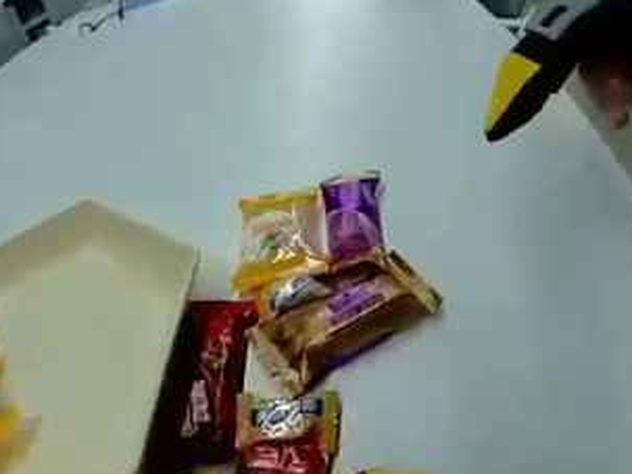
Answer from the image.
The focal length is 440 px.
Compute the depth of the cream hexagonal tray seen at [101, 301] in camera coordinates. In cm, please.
Looks like 23 centimeters.

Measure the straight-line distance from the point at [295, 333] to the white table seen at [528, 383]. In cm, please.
11 centimeters

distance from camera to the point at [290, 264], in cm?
It's about 22 centimeters away.

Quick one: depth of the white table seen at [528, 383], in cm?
The white table seen at [528, 383] sits about 17 centimeters away.

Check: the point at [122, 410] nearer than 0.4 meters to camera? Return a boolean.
true

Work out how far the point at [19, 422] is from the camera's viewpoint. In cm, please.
About 18 centimeters.

